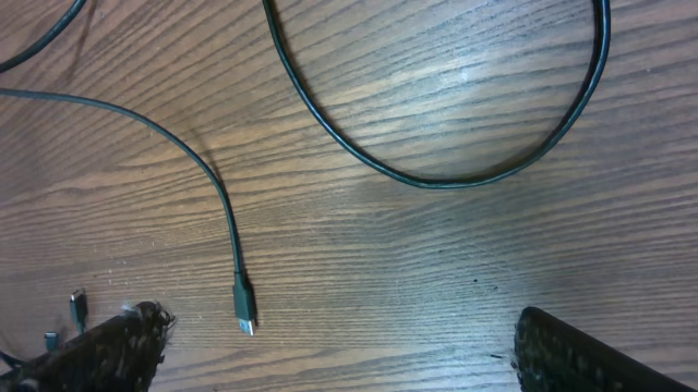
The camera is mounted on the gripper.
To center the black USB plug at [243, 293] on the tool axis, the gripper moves 74mm left and 100mm down.
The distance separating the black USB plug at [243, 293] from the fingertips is 179mm.
